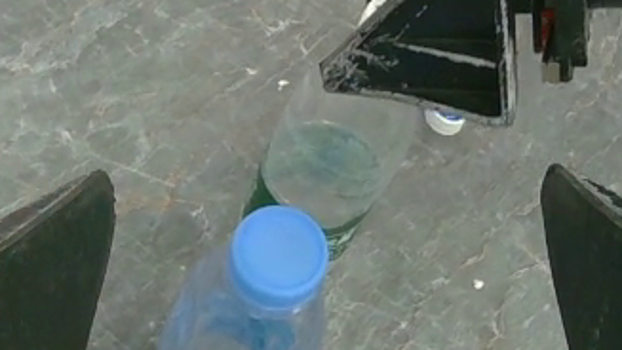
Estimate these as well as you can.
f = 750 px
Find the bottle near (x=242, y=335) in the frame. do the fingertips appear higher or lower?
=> higher
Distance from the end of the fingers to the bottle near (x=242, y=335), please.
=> around 12.3 centimetres
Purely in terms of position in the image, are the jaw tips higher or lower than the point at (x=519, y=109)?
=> lower
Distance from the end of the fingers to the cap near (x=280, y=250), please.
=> around 9.5 centimetres
